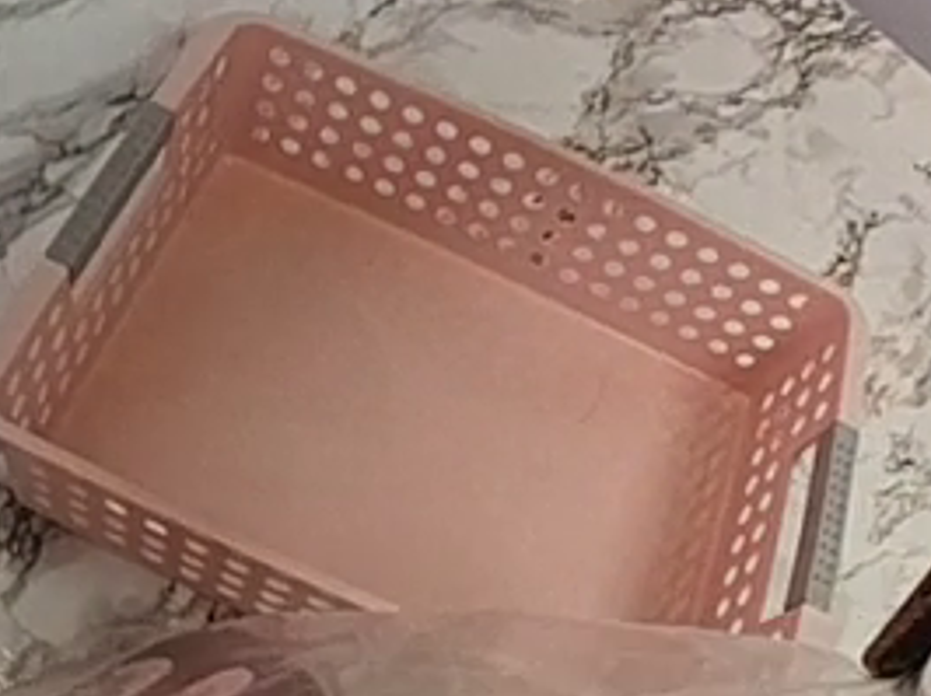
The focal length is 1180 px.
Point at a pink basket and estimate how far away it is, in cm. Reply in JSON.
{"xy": [348, 348], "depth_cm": 48.9}
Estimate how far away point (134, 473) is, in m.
0.44
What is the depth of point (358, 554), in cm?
44.6
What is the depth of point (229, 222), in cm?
50.8
